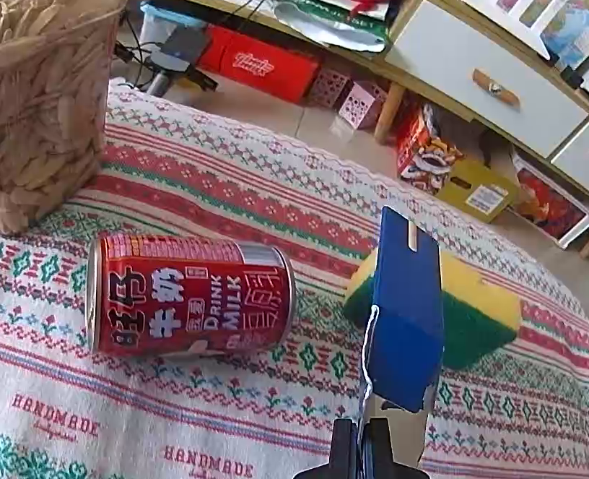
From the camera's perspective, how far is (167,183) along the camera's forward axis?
26.5 cm

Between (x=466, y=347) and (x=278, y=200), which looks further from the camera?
(x=278, y=200)

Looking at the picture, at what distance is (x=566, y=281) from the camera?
1066 mm

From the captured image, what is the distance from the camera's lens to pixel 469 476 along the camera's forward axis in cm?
21.1

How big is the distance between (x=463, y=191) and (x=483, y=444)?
0.857 m

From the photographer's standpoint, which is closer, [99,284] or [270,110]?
[99,284]

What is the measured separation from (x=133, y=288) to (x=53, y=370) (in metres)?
0.060

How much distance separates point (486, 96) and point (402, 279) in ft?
3.133

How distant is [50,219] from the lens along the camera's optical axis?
221 millimetres

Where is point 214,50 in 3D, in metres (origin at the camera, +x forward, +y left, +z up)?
(0.969, 0.198, 0.446)

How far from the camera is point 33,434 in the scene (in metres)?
0.148

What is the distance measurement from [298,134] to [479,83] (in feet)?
1.361

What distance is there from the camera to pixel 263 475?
179mm

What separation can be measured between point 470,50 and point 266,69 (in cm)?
45.6

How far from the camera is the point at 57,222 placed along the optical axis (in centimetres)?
22.1

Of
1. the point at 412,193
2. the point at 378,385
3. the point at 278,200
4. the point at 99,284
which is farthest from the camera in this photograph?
the point at 412,193

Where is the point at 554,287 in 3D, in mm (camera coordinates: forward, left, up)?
(377, -251, -40)

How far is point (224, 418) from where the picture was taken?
0.191 metres

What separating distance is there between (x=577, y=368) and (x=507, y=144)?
0.933 meters

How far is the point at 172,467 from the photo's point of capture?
0.167 meters

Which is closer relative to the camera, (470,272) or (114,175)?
(470,272)

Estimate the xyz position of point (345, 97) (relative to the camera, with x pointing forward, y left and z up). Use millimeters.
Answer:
(1082, -118, 360)

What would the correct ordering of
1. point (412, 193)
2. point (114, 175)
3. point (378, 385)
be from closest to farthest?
point (378, 385) → point (114, 175) → point (412, 193)
